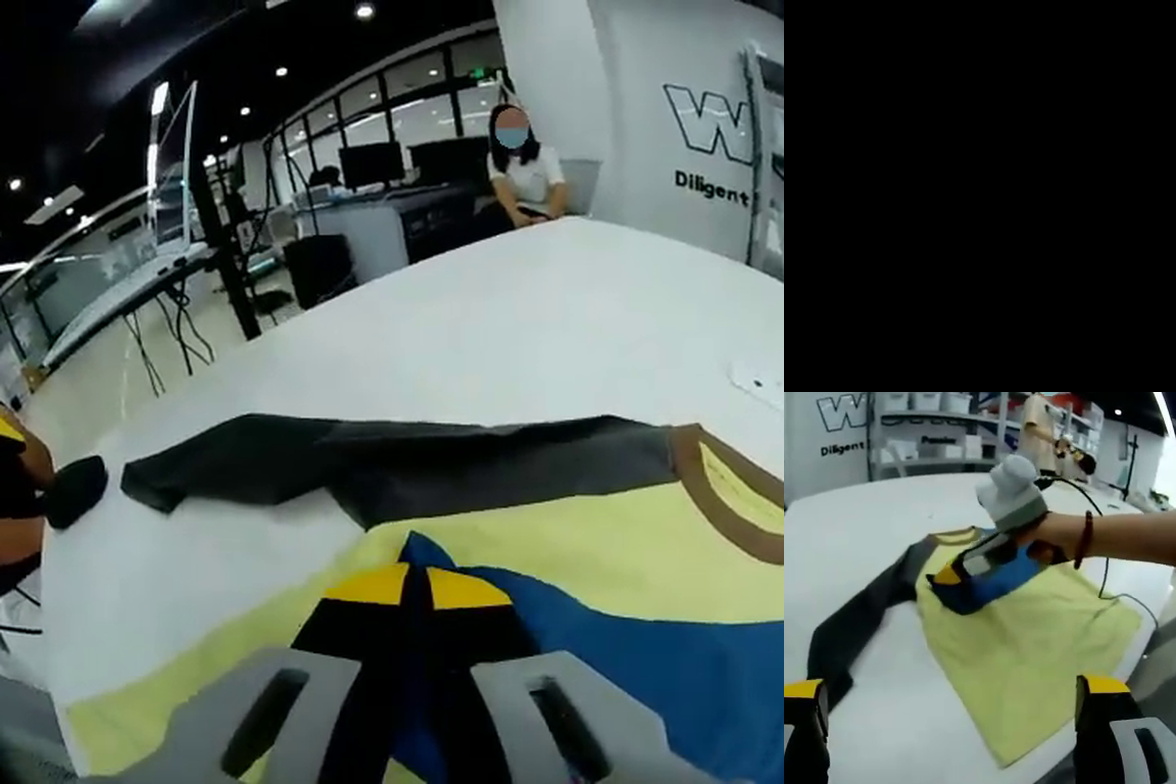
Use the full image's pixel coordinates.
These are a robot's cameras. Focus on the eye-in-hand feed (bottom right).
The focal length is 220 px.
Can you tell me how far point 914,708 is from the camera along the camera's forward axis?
0.193 m

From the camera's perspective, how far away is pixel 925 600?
0.297m

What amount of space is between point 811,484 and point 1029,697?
9.059 feet

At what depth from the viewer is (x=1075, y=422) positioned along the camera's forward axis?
3.013 m

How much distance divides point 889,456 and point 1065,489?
1.661 m

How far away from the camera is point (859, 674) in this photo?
0.208m

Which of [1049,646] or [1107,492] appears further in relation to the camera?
[1107,492]

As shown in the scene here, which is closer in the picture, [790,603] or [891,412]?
[790,603]

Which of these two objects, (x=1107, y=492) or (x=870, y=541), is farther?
(x=1107, y=492)

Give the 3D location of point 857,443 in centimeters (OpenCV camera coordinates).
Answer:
(-134.4, -167.6, 178.9)

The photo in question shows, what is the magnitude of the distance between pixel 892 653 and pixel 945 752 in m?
0.134

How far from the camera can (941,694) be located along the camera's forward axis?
0.212 metres

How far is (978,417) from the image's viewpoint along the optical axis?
187.4 centimetres

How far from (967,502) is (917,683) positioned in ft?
2.070

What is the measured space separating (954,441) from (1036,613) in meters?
3.055

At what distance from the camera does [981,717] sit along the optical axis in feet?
0.648

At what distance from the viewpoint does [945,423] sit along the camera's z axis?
7.490 feet

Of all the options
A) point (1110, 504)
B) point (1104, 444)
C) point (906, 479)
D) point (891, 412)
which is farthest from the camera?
point (1104, 444)

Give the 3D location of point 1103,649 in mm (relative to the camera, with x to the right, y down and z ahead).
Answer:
(190, 93, 283)

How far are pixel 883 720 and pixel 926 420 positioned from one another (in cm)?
303.7

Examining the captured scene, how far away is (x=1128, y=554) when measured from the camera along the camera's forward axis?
0.707 feet

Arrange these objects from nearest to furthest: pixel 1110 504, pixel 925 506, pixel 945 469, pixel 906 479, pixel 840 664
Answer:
pixel 840 664 < pixel 925 506 < pixel 906 479 < pixel 1110 504 < pixel 945 469

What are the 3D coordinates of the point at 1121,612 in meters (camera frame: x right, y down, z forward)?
(0.276, 0.047, 0.354)
